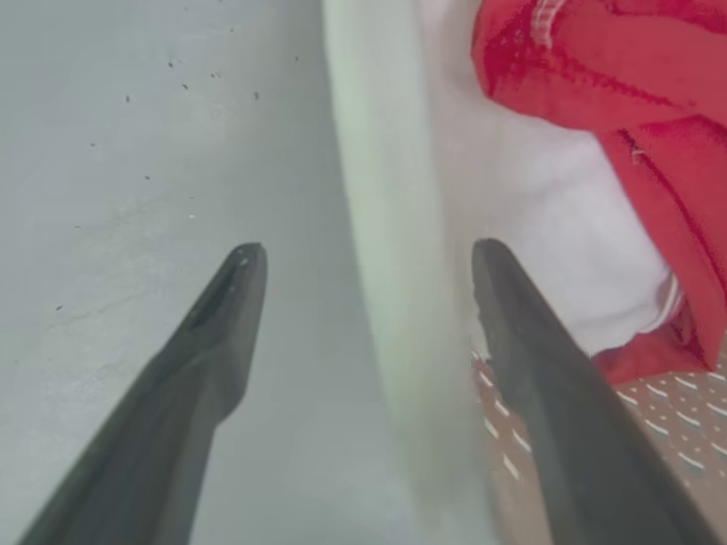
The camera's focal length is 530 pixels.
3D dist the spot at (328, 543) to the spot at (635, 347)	0.20 m
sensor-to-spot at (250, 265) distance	0.10 m
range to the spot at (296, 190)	0.24 m
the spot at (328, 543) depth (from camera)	0.30 m
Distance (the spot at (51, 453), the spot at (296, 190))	0.18 m
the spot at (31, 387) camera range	0.26 m
